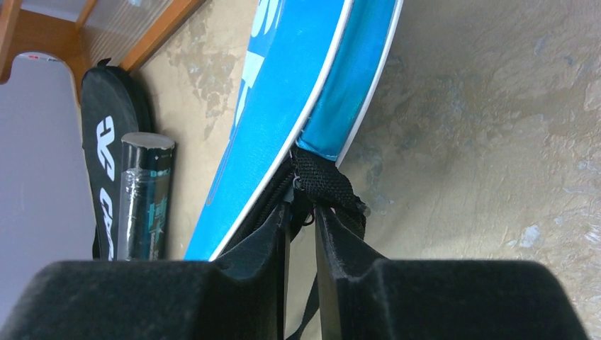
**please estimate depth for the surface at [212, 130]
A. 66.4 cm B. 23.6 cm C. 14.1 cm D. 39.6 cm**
D

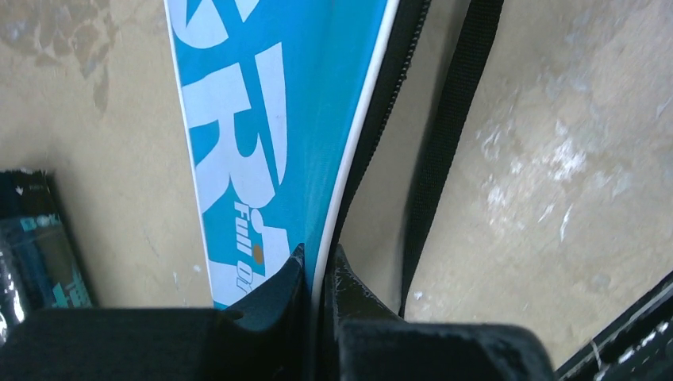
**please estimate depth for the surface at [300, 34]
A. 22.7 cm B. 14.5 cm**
B

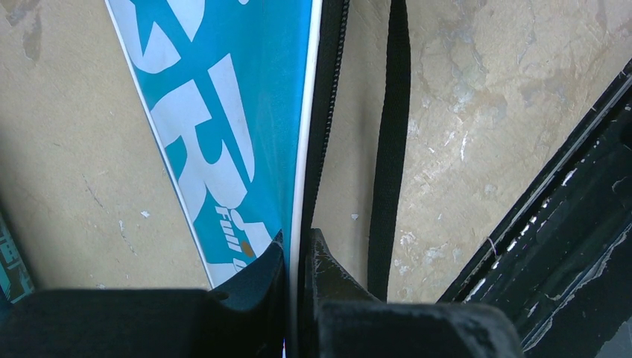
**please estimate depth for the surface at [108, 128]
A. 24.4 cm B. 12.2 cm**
A

